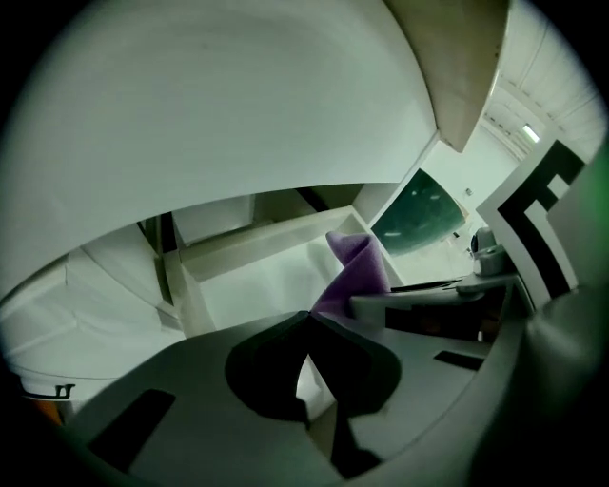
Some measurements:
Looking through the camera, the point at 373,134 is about 65 mm away.
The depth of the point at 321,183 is 76 mm.
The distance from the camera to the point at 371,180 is 113 mm.
